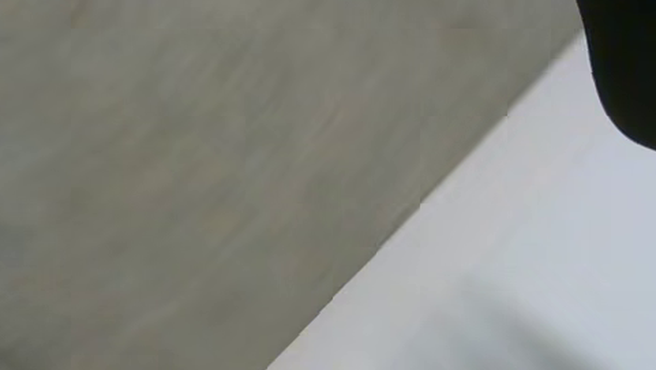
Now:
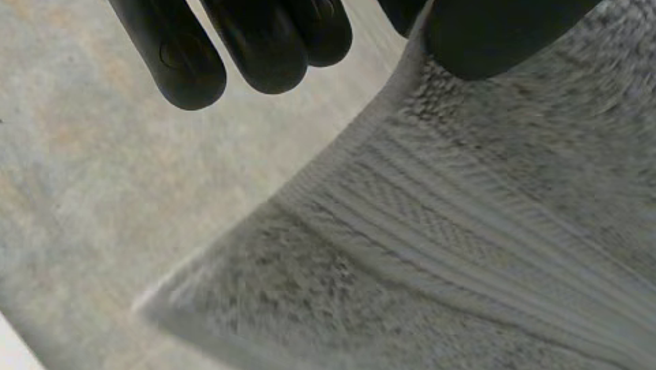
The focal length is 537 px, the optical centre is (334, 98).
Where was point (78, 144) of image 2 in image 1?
out of view
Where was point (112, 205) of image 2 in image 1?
[41, 171]
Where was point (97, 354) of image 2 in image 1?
[54, 351]
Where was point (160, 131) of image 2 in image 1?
[86, 73]
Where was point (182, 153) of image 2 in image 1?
[117, 96]
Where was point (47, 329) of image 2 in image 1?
out of view
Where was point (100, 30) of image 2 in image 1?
out of view
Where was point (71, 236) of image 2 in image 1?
out of view
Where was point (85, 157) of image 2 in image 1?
out of view
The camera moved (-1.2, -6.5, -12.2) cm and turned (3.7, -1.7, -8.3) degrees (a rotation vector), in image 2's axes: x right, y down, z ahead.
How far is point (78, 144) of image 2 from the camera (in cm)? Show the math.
In image 1: out of view, so can't triangulate
Depth ≈ 64.8 cm
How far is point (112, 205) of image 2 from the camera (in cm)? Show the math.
In image 1: (41, 171)
Lens distortion: small
Without the rotation = (41, 171) rotated by (-3.7, 1.7, 8.3) degrees = (49, 163)
Shift in x = 49 - 112 = -63 px
Pixels from centre = 49 - 334 = -285 px
Depth = (focal length · move right - pixels from centre · move ahead) / shift = (537 · (-1.2) - (-285) · (-12.2)) / (-63) = (-644.4 - 3477) / (-63) = -4121.4 / (-63) = 65.4 cm
